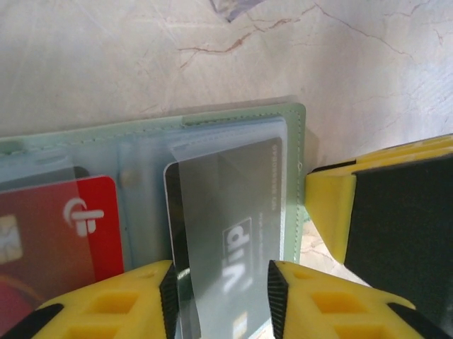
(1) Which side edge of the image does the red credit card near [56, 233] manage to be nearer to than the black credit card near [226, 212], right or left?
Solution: left
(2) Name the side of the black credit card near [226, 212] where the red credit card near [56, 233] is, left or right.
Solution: left
